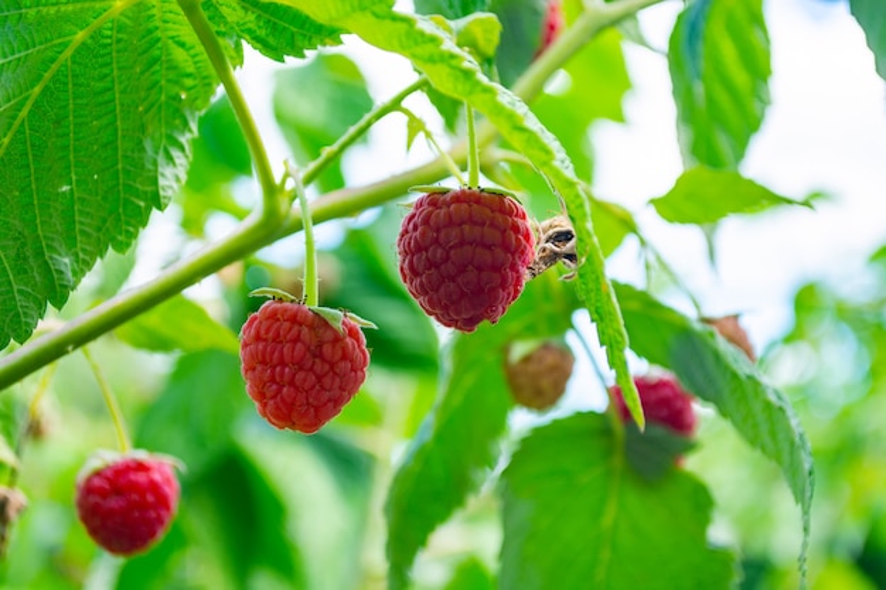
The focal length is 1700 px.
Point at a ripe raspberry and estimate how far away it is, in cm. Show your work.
Position in the image: (464, 255)
Edges: (453, 327), (476, 190)
Span in the image = √((476 − 453)² + (327 − 190)²) = 139 px
Physical span ≈ 2.0 cm
Distance = focal length × physical span / span in the image = 1700 × 2.0 / 139 = 24.5 cm
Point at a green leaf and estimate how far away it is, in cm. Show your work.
Position in the image: (723, 386)
Edges: (624, 285), (811, 505)
Span in the image = √((811 − 624)² + (505 − 285)²) = 289 px
Physical span ≈ 5.0 cm
Distance = focal length × physical span / span in the image = 1700 × 5.0 / 289 = 29.4 cm
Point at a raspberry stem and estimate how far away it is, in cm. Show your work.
Position in the image: (307, 242)
Edges: (293, 166), (314, 306)
Span in the image = √((314 − 293)² + (306 − 166)²) = 142 px
Physical span ≈ 2.1 cm
Distance = focal length × physical span / span in the image = 1700 × 2.1 / 142 = 25.1 cm
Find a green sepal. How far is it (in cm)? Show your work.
Position in the image: (121, 456)
Edges: (81, 467), (177, 457)
Span in the image = √((177 − 81)² + (467 − 457)²) = 97 px
Physical span ≈ 1.9 cm
Distance = focal length × physical span / span in the image = 1700 × 1.9 / 97 = 33.3 cm
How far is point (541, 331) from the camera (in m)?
0.336
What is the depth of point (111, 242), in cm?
27.2
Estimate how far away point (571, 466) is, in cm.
33.6
